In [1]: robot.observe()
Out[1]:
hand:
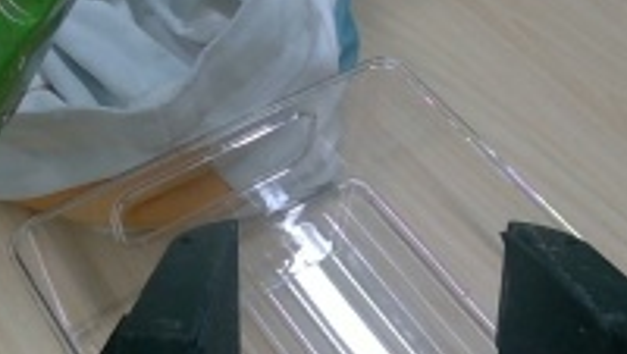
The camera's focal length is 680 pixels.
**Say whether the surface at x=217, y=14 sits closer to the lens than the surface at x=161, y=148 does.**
No.

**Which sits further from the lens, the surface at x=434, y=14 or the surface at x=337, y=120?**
The surface at x=434, y=14.

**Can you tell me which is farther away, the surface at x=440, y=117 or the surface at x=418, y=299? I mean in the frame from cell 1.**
The surface at x=440, y=117.

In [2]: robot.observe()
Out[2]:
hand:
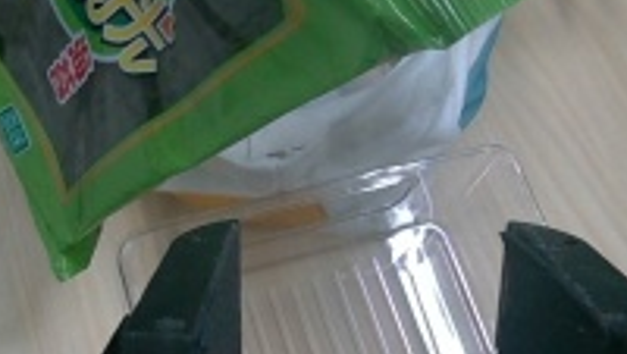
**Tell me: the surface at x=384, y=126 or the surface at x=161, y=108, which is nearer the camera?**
The surface at x=161, y=108.

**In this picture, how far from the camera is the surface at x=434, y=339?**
0.311 metres.

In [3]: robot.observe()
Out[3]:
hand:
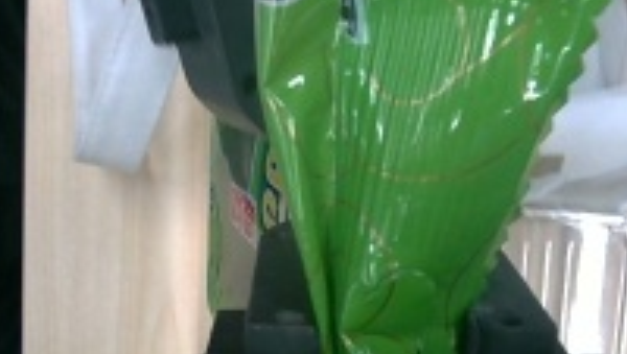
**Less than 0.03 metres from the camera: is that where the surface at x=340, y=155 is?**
No.

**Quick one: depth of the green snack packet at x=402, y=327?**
0.077 metres.

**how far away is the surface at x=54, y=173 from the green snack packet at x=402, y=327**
0.258 metres.

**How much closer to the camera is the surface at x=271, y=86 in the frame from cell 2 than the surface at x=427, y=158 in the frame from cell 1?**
0.208 metres.

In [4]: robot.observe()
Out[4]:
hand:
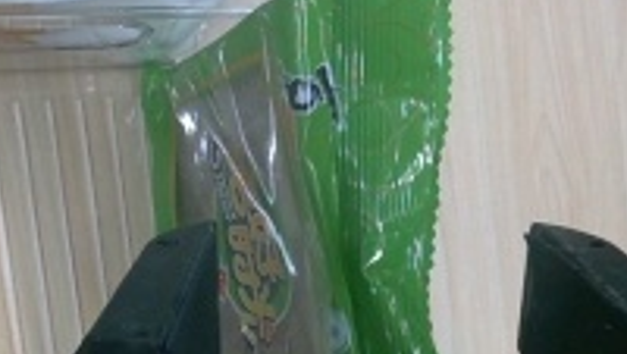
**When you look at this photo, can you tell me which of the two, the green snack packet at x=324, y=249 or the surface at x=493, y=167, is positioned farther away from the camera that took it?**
The surface at x=493, y=167.

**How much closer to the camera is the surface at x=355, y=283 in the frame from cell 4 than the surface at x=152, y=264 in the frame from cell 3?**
0.170 metres.

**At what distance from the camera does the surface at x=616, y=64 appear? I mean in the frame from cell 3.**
0.284 metres.

